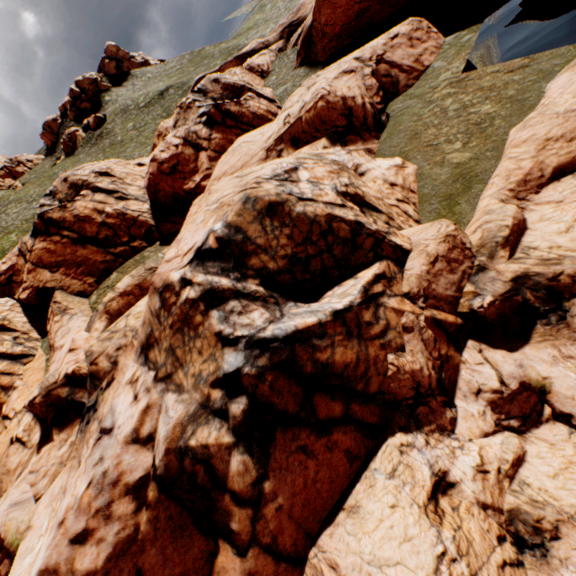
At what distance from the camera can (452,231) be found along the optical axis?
367 inches

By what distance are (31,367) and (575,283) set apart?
102 ft

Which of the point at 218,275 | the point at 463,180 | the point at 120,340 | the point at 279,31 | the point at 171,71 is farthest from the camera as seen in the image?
the point at 171,71

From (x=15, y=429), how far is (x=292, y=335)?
21299 mm

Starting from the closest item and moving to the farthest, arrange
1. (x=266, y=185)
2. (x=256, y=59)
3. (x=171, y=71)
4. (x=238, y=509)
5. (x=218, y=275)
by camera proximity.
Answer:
(x=238, y=509) → (x=218, y=275) → (x=266, y=185) → (x=256, y=59) → (x=171, y=71)

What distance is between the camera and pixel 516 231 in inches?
356

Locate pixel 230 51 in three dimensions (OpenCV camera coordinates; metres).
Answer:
(-9.77, -40.40, 49.25)

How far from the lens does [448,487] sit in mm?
6820

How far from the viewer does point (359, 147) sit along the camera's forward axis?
678 inches

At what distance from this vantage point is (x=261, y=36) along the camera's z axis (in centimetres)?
4606

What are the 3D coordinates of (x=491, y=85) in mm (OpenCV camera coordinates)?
(11336, -11236, 16016)

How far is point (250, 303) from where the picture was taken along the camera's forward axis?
26.2ft

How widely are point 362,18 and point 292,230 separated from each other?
3100 centimetres

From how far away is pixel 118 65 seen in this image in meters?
65.8

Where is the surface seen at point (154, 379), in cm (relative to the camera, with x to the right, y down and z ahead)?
(-382, 261, 823)

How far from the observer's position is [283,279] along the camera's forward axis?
28.6ft

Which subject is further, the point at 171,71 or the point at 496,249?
the point at 171,71

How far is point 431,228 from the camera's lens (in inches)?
384

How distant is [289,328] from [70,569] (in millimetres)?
7126

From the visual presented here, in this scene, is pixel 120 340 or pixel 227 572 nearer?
pixel 227 572

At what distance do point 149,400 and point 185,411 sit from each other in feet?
4.15

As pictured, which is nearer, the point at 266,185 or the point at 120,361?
the point at 266,185

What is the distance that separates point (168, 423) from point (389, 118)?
20574 millimetres
